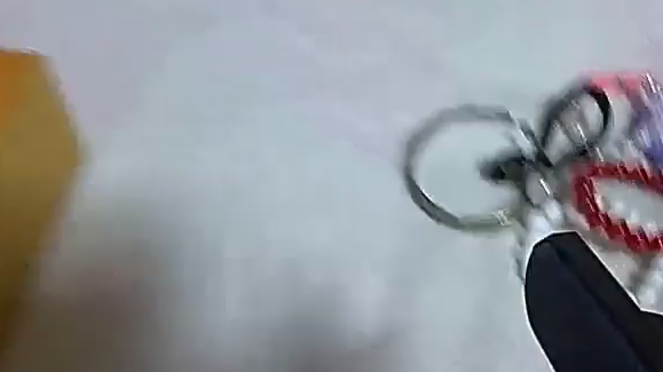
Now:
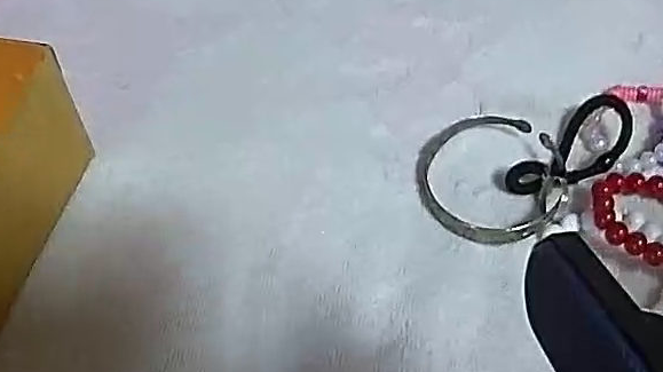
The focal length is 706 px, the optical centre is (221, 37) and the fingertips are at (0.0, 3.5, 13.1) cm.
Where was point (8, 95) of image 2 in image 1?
[0, 101]
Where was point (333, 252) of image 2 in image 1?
[324, 245]
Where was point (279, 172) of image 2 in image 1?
[268, 167]
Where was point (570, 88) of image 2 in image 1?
[549, 77]
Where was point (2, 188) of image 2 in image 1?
out of view
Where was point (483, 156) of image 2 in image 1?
[466, 146]
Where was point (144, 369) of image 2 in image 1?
[144, 366]
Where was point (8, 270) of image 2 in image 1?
[6, 271]
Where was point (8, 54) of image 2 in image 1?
out of view
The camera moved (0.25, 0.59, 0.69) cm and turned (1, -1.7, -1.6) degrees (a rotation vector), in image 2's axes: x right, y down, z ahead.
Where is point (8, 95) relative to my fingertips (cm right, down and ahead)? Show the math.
Same point in image 1: (0, 101)
Lens distortion: too large to triangulate
Estimated depth ≈ 30.2 cm
Right of the camera ≈ -9.5 cm
Down from the camera ≈ 2.6 cm
Offset = (right, down, depth) - fingertips = (-9.5, 2.6, 30.2) - (0.0, 3.5, 13.1) = (-9.5, -0.9, 17.1) cm
Between the fingers? no
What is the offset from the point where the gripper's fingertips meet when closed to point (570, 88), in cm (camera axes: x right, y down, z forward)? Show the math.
Same point in image 1: (549, 77)
Lens distortion: noticeable, but triangulation still works here
Corrected for the turn = (549, 77) rotated by (-1, 1.7, 1.6) degrees = (574, 100)
Parallax in y = 100 - 88 = 12 px
Pixels from centre = 100 - 37 = 63 px
Depth = (focal length × move down - pixels from centre × move ahead) / parallax = (706 × 0.59 - 63 × 0.69) / 12 = (416.54 - 43.47) / 12 = 373.07 / 12 = 31.1 cm
Right of the camera ≈ 16.8 cm
Down from the camera ≈ 2.5 cm
Offset = (right, down, depth) - fingertips = (16.8, 2.5, 31.1) - (0.0, 3.5, 13.1) = (16.8, -1.0, 18.0) cm
Between the fingers? no
